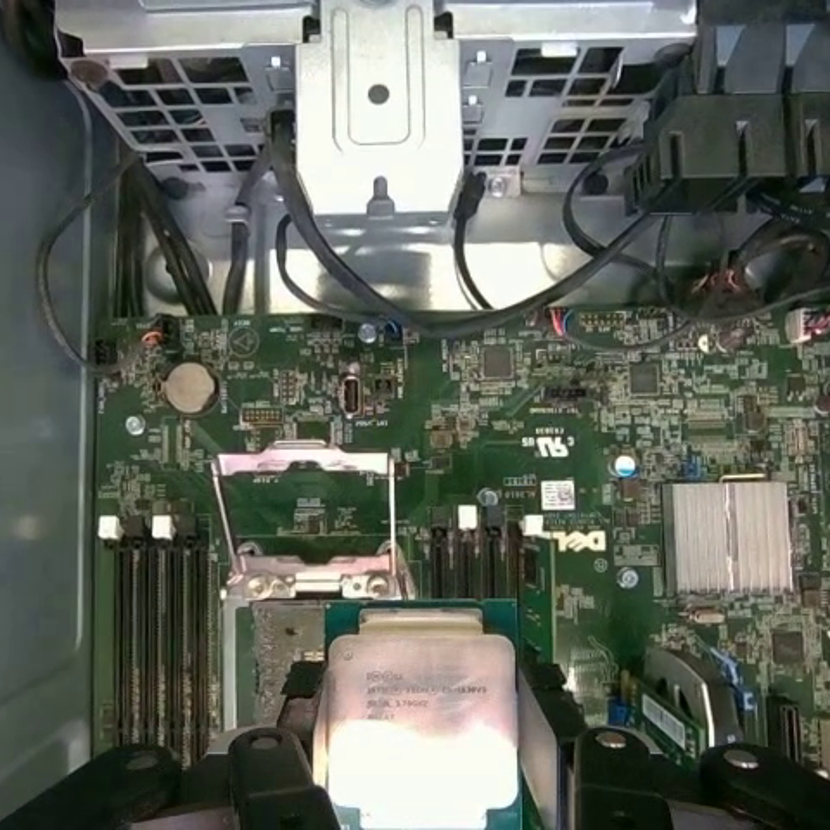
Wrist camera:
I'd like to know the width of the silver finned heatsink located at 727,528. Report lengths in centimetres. Around 4.5 cm, I'd say.
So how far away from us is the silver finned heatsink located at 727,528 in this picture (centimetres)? I'd say 25.8 cm.
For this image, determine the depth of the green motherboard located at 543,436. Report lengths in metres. Approximately 0.273 m.
